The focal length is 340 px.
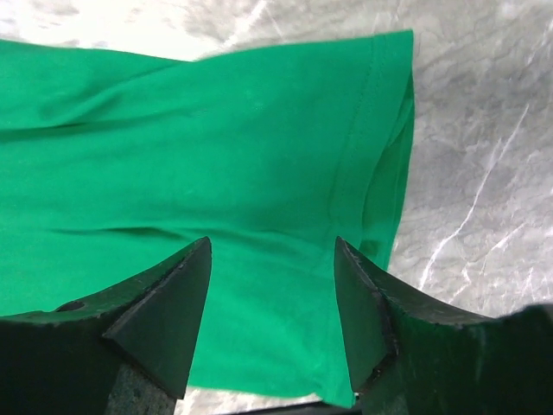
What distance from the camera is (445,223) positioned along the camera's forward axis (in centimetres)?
20.7

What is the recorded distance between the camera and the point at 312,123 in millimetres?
184

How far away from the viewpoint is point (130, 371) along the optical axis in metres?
0.073

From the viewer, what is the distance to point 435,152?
7.55 inches

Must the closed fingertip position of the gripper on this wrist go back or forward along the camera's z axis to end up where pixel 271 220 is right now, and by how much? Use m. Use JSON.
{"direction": "forward", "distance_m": 0.052}

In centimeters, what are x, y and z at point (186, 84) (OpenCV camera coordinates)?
(-5.1, -6.3, 17.6)

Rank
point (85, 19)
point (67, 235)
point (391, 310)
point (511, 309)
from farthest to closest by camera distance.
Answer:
point (511, 309) → point (67, 235) → point (85, 19) → point (391, 310)

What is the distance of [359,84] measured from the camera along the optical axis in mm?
177

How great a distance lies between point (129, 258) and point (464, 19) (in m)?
0.228

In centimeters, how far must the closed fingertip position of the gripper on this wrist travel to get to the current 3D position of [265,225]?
5.4

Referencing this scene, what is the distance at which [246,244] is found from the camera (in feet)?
0.679

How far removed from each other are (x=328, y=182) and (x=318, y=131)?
0.096ft

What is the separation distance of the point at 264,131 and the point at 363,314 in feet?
0.397

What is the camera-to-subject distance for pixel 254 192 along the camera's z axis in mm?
196

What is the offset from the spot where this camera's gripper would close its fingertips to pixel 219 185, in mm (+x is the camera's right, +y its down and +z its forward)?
(-31, -30, 46)

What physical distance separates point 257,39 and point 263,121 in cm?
4.1

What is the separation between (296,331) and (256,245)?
68 mm

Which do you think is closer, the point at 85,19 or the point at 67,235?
the point at 85,19

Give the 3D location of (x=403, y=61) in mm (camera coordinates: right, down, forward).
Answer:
(62, -74, 173)

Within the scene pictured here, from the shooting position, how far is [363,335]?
9.2 cm

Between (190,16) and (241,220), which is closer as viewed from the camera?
(190,16)

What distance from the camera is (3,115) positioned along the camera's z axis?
0.178 m

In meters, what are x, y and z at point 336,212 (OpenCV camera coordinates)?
(0.031, 0.004, 0.199)

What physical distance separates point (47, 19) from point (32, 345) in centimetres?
18.0

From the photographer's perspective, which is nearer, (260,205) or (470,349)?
(470,349)

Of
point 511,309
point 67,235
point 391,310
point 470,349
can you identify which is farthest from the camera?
point 511,309

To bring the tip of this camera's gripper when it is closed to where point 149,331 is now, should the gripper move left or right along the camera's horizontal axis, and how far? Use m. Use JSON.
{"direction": "left", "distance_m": 0.027}
